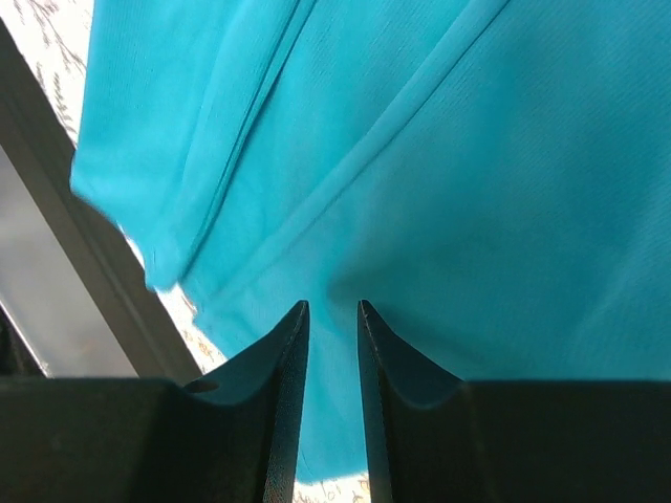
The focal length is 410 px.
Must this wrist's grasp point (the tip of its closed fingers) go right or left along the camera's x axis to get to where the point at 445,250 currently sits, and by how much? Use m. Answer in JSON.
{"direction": "right", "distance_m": 0.036}

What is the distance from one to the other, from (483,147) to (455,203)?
0.018 m

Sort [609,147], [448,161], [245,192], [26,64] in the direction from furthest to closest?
1. [26,64]
2. [245,192]
3. [448,161]
4. [609,147]

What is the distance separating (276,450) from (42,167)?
0.319 meters

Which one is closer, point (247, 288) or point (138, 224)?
point (247, 288)

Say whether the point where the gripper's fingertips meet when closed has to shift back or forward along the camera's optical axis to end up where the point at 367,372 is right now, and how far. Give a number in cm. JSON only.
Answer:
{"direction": "back", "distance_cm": 4.4}

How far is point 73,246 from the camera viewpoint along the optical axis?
0.329 metres

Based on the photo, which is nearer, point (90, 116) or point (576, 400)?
point (576, 400)

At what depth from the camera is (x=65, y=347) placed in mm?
481

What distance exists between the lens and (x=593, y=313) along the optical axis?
0.373ft

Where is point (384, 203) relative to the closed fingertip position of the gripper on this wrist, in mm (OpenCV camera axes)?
(17, -36, -13)

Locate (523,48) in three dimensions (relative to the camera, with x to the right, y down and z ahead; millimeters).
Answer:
(45, -50, 98)

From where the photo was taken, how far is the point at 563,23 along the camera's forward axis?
9.2 cm

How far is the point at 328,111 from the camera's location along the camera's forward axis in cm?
13.7

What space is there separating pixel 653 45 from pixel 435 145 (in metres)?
0.052

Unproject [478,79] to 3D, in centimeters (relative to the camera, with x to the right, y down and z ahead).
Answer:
(3.7, -4.6, 10.6)

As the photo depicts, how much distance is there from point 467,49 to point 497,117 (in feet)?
0.062

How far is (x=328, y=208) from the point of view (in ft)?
0.497

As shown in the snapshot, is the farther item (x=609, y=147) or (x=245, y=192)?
(x=245, y=192)

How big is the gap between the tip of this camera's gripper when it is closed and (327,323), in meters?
0.027

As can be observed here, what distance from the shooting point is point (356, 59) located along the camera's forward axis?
4.86 inches

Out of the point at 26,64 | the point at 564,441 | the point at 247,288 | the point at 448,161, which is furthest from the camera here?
the point at 26,64

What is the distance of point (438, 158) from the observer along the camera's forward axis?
12.0 cm

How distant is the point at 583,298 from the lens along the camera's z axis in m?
0.114

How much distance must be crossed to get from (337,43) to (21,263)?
1.566 ft

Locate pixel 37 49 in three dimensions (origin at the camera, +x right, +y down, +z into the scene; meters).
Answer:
(-0.171, -0.118, 0.234)

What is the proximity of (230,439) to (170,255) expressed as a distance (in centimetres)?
18.9
